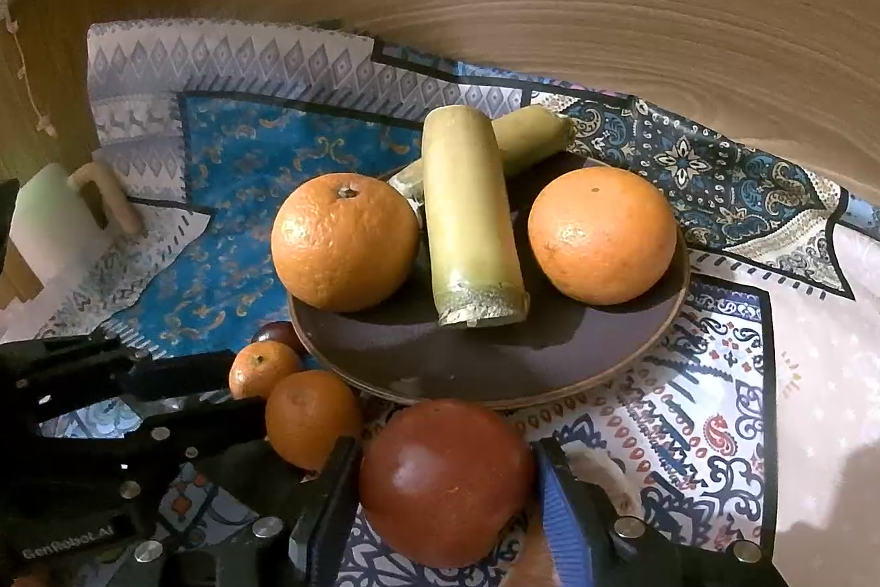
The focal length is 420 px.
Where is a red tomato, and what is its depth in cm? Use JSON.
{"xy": [447, 484], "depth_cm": 9.8}
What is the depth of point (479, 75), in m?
0.259
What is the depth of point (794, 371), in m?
0.133
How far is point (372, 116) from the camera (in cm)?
26.4
